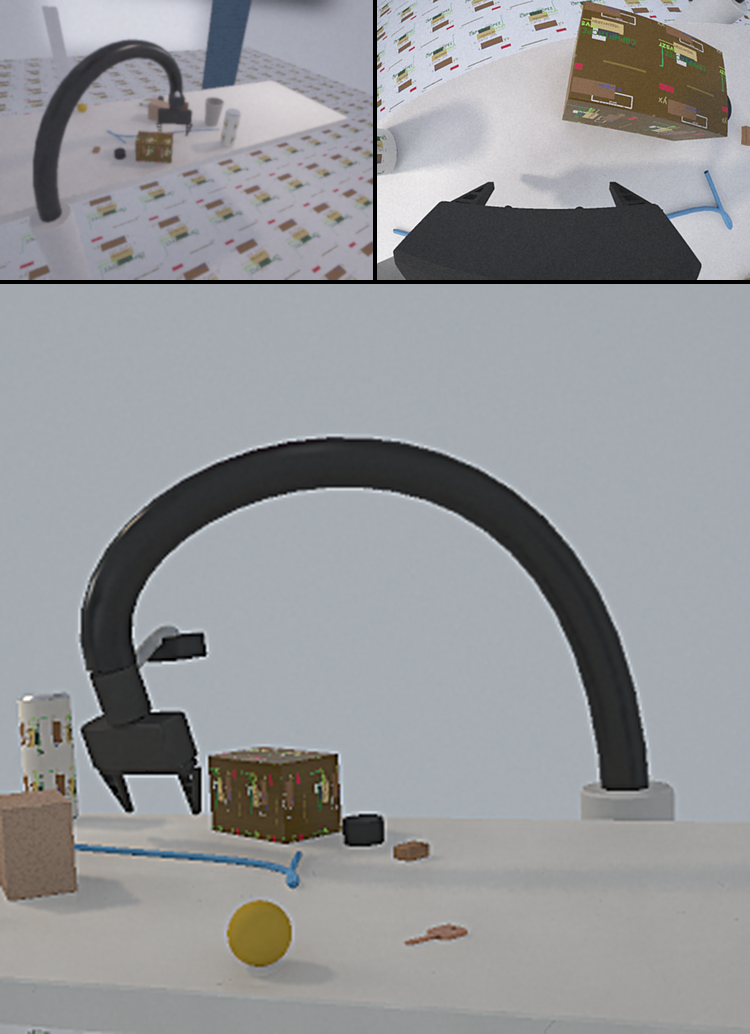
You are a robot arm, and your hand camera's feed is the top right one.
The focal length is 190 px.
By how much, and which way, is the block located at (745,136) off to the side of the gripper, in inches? right 9.8 in
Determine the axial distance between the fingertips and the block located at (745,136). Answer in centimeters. ~4.0 cm
